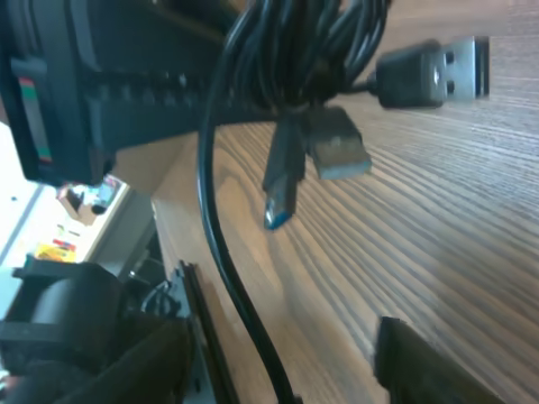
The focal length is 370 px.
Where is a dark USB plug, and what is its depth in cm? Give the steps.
Pixel: (428, 74)
Edge pixels: (427, 42), (432, 106)
Size in pixels = sqrt((432 - 427)^2 + (106 - 42)^2) = 64 px
Physical size: about 1.4 cm
Distance from the camera = focal length * physical size / size in pixels = 370 * 1.4 / 64 = 8.1 cm
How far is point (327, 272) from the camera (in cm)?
28.0
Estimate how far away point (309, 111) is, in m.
0.102
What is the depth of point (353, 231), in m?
0.277
